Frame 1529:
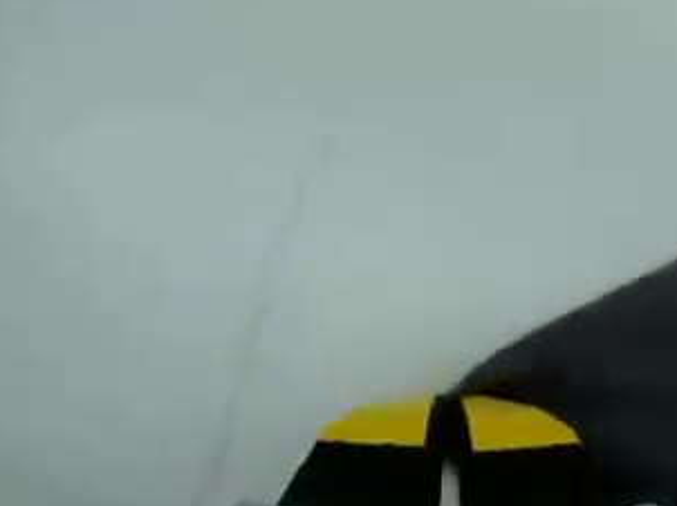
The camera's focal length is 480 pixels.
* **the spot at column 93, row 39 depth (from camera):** 203 millimetres
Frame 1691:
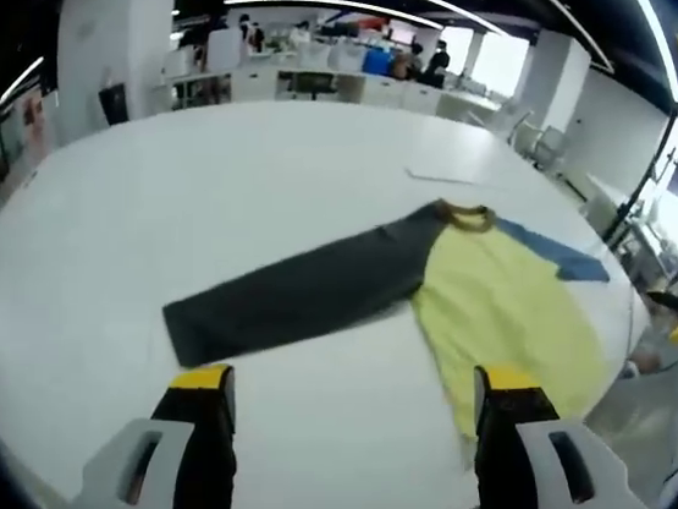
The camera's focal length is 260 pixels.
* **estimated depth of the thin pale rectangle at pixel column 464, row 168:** 642 millimetres
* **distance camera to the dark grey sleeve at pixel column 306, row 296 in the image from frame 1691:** 294 millimetres
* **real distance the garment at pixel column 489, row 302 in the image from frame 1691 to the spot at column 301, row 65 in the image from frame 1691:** 2355 millimetres
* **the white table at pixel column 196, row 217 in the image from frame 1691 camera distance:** 370 millimetres
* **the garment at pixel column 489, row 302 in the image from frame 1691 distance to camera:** 317 millimetres
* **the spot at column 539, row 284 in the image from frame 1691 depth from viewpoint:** 355 millimetres
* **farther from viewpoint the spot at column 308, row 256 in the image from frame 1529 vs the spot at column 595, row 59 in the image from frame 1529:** The spot at column 595, row 59 in the image from frame 1529
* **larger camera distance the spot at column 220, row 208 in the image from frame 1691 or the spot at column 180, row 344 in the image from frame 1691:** The spot at column 220, row 208 in the image from frame 1691
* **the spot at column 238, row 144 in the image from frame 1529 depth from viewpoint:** 178 millimetres
